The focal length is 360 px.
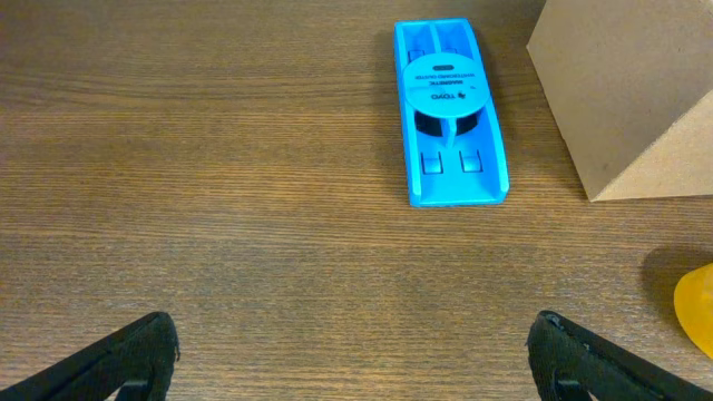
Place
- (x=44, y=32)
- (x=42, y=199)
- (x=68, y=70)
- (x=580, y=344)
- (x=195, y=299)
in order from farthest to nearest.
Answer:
(x=44, y=32)
(x=68, y=70)
(x=42, y=199)
(x=195, y=299)
(x=580, y=344)

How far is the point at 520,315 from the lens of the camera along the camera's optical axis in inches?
6.92

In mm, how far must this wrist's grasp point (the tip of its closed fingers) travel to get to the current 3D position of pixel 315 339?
88

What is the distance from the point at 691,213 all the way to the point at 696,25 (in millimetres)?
114

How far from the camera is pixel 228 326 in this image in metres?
0.179

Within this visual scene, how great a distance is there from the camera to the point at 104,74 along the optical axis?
10.60 inches

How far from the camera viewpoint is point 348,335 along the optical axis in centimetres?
17.5

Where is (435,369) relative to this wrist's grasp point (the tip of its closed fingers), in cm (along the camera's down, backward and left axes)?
(4.4, -7.1, -3.7)

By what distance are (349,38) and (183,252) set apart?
195 mm

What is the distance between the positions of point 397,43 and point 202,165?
5.98 inches

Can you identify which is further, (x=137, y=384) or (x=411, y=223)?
(x=411, y=223)

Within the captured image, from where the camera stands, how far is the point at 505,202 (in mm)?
206

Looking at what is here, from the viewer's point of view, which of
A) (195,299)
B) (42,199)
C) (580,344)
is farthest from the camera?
(42,199)

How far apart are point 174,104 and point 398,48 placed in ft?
0.524

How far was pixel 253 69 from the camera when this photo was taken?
0.870 feet

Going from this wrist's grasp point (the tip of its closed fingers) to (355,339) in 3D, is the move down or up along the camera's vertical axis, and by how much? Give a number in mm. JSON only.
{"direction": "down", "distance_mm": 33}

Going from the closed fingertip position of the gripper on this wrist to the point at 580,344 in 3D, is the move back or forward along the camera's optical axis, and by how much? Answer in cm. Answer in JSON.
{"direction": "back", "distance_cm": 2.0}

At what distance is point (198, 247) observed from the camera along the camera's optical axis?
19.9cm

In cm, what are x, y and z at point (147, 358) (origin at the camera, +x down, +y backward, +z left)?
(3.6, -8.2, 4.8)

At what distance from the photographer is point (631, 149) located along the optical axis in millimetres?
168

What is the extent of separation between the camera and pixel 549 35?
0.751 ft

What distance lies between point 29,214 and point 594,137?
1.072ft

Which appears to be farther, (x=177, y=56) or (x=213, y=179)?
(x=177, y=56)

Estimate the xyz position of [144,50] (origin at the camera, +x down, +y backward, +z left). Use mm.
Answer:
(-118, -280, 167)

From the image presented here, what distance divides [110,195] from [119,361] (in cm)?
18.1

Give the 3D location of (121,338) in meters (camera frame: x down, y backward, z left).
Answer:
(0.029, -0.075, 0.050)
